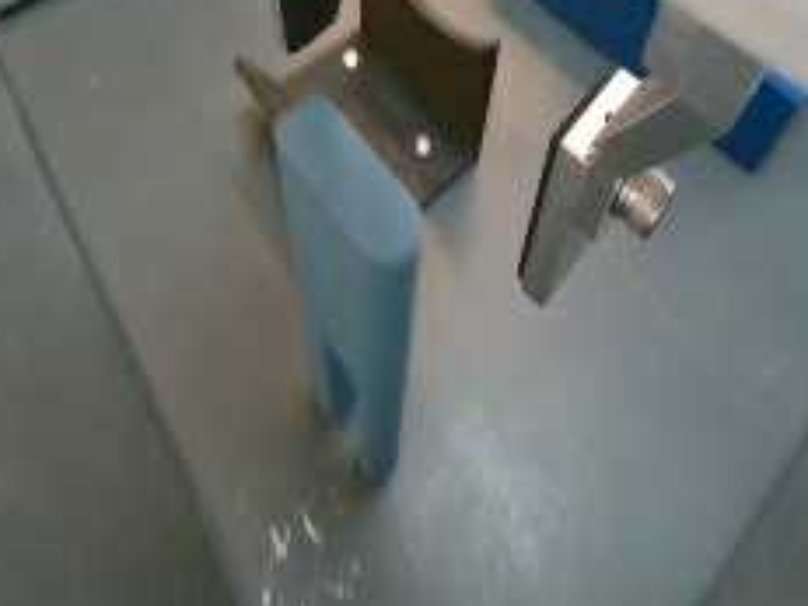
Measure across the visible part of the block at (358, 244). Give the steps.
Real size: about 13.4 cm
Edges: (336, 110), (394, 459)
Apparent size = sqrt((394 - 336)^2 + (459 - 110)^2) = 354 px
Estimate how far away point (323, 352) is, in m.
0.23
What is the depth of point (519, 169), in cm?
35.6
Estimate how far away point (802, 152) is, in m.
0.37
